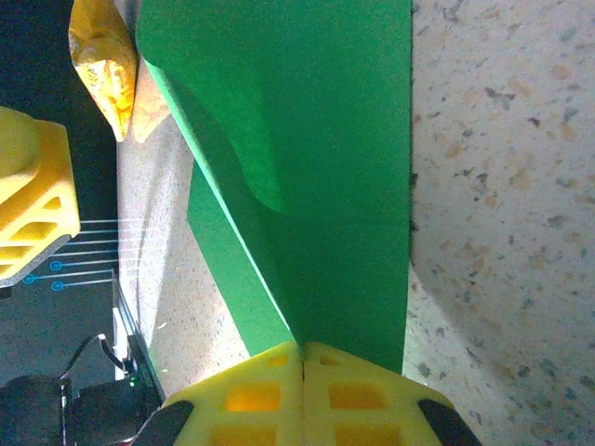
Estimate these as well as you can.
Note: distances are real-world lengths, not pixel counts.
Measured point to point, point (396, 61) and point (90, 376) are 78.2 cm apart.
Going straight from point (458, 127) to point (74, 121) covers 64.6 cm.
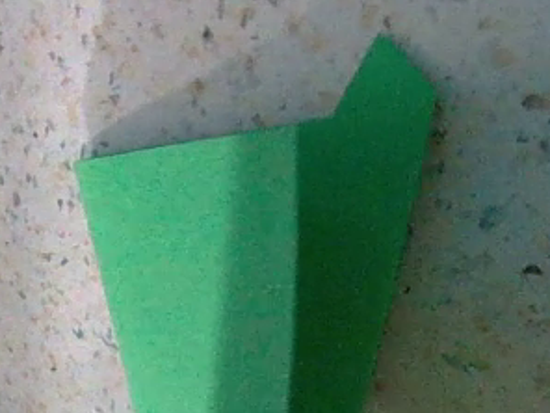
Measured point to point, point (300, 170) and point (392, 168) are 1.2 cm apart.
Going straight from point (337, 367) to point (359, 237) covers 2.0 cm.
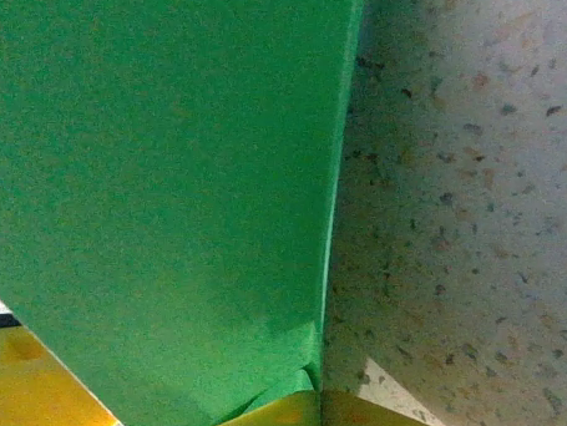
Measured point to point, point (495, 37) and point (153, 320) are 7.3 cm apart.
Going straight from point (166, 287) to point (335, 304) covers 3.9 cm.
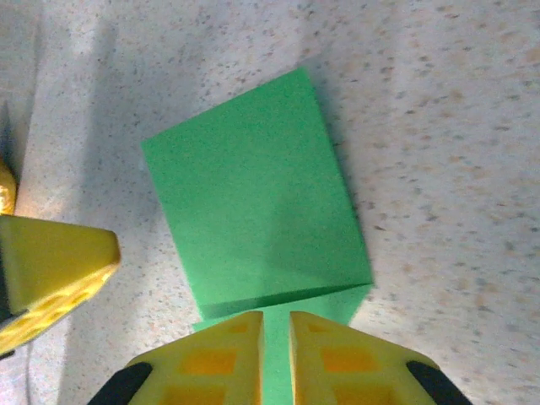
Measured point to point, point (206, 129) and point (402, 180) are 9.4 cm apart.
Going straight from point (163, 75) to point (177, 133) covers 8.5 cm.
